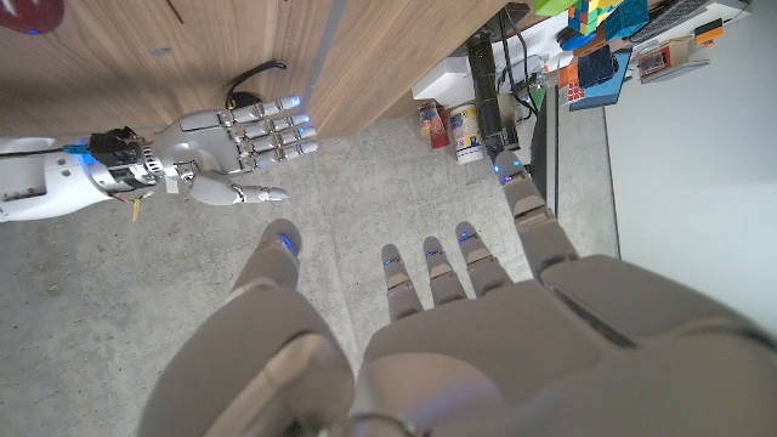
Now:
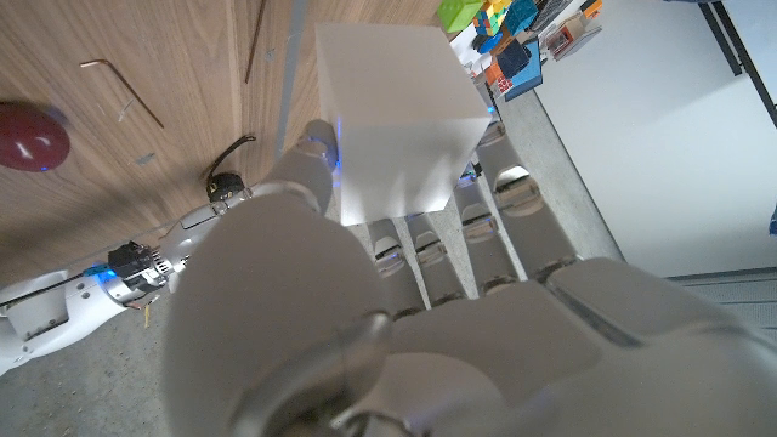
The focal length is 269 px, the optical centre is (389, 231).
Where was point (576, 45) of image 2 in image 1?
[671, 72]
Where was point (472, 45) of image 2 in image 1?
[557, 37]
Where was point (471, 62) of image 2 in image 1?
[548, 55]
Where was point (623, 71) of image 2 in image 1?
[710, 120]
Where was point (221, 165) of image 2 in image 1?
[245, 84]
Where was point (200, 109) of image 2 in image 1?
[228, 15]
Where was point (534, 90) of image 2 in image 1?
[604, 108]
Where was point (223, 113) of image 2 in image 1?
[254, 28]
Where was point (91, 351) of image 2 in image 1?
[88, 222]
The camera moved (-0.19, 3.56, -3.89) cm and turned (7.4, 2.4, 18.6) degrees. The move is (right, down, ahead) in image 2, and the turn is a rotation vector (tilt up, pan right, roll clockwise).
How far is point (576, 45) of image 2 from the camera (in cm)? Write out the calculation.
Same point in image 1: (671, 72)
Lens distortion: small, but non-square pixels can throw off triangulation
Depth by eye ≈ 159.1 cm
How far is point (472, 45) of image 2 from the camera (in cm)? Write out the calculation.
Same point in image 1: (557, 37)
Lens distortion: small, but non-square pixels can throw off triangulation
Depth by eye ≈ 79.2 cm
